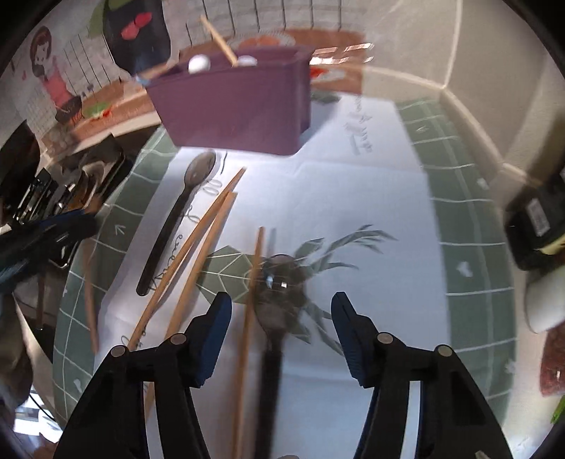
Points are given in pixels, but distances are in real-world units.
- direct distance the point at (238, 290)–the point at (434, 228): 7 inches
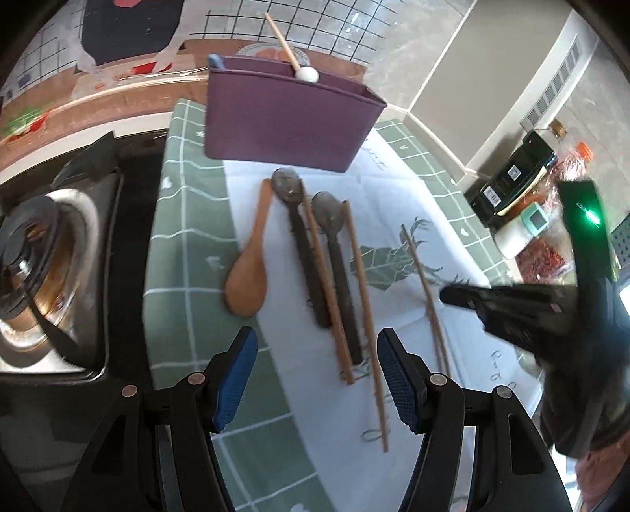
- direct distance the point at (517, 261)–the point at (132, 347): 23 inches
